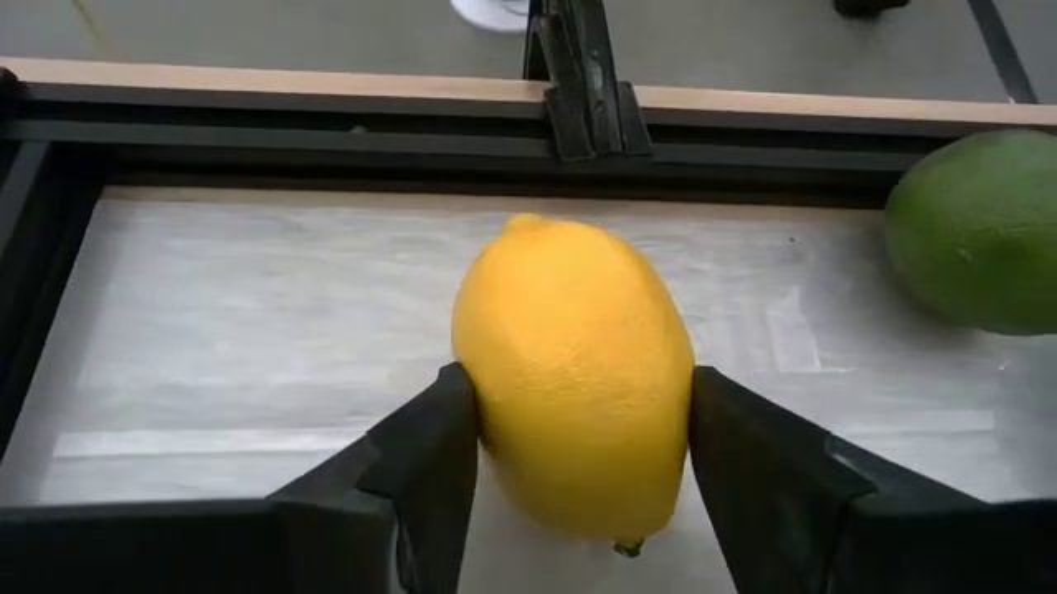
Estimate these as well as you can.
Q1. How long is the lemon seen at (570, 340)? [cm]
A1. 5.8 cm.

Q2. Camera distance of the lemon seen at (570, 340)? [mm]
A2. 92 mm.

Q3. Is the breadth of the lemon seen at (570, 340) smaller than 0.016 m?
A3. No.

